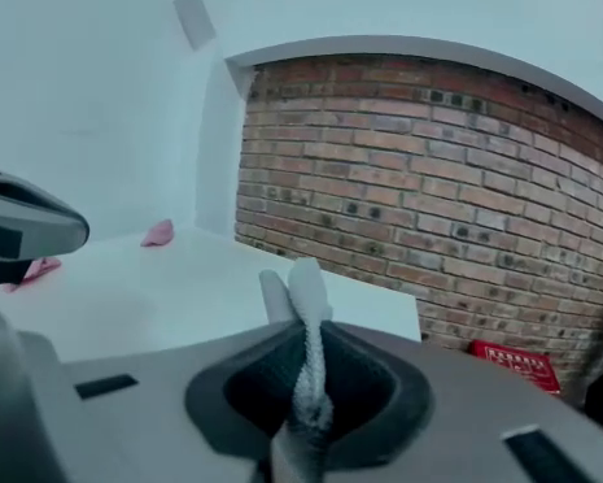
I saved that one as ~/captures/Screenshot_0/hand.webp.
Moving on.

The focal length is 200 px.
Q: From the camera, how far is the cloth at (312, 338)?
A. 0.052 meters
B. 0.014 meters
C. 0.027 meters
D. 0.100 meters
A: D
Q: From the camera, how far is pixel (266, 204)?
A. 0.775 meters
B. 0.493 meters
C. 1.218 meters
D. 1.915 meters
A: A
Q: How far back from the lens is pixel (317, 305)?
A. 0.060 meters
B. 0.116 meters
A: B
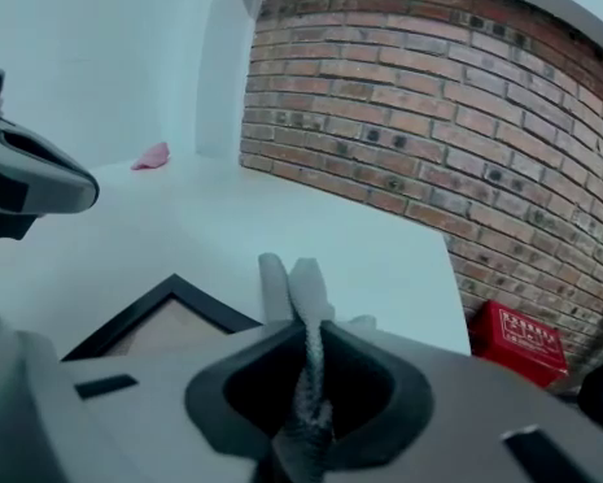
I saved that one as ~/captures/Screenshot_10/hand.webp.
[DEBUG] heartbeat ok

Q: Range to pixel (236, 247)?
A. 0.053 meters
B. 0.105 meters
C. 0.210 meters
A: C
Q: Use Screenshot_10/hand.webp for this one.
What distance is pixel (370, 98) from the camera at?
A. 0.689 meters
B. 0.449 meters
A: B
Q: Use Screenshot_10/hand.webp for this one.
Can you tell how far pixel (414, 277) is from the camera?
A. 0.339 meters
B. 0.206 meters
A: B
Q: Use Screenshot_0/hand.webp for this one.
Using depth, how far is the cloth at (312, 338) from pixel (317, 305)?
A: 0.021 meters.
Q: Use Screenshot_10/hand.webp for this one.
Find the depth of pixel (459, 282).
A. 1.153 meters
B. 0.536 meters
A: B
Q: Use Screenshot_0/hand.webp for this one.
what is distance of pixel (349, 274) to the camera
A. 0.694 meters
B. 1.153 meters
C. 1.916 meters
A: A
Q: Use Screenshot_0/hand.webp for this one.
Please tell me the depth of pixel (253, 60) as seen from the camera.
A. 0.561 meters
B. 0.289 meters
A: A
